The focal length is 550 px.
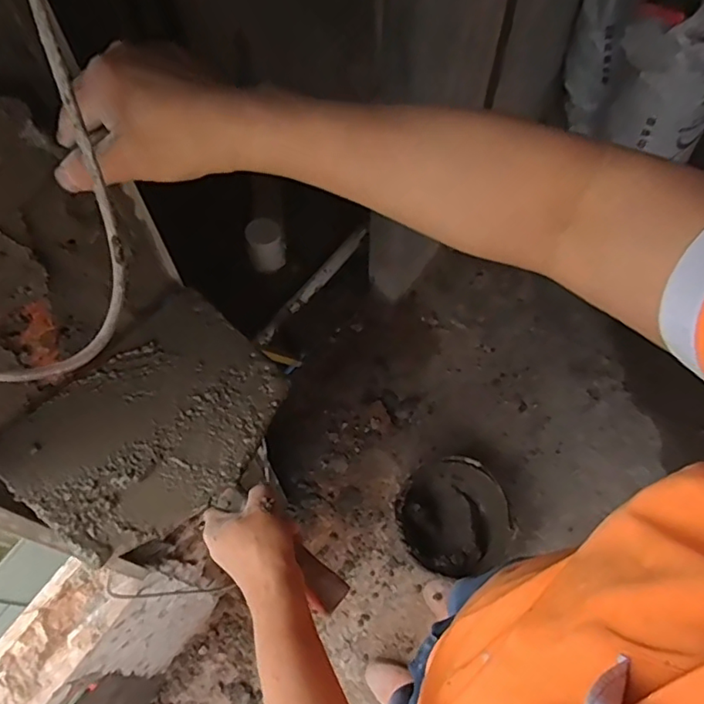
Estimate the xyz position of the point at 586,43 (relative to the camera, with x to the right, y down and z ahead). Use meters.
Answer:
(0.725, -0.945, 1.812)

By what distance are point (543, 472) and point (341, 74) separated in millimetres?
1404

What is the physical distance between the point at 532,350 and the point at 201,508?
4.578 feet

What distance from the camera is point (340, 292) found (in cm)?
176.5

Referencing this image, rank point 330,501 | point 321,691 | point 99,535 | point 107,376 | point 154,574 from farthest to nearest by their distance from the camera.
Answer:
point 330,501, point 154,574, point 107,376, point 99,535, point 321,691

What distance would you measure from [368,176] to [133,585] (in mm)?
814

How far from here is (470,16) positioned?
1.126 meters

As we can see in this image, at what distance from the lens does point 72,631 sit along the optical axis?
2.826 ft

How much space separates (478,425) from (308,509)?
0.523 meters

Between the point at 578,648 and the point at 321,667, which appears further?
the point at 321,667

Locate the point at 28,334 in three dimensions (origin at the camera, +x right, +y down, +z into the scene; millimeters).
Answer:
(-283, -14, 485)

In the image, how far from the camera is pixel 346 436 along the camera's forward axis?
1518mm

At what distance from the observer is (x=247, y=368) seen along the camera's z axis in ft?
1.814

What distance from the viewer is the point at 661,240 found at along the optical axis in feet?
0.980

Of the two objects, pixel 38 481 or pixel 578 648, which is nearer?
pixel 578 648

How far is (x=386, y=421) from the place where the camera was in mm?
1541

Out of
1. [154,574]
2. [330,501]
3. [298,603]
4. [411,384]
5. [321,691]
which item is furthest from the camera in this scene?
[411,384]

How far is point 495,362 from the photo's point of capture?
1648 millimetres

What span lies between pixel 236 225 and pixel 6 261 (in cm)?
130.0

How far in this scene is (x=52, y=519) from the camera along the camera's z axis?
18.60 inches

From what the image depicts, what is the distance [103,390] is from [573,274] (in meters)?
0.424

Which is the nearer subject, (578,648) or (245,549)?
(578,648)

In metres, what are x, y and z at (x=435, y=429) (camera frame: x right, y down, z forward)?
(0.232, 0.220, 1.524)
